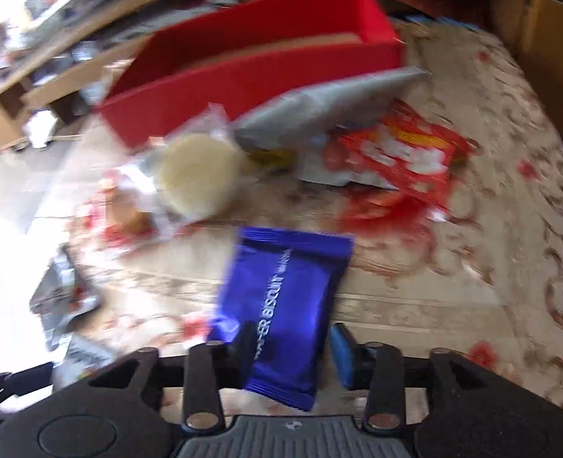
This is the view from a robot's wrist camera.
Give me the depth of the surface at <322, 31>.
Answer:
342 mm
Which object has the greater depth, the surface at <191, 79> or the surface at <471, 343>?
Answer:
the surface at <191, 79>
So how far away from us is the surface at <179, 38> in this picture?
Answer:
351 mm
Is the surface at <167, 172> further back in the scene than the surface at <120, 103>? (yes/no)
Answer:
no
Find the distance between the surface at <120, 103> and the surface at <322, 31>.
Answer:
262 mm
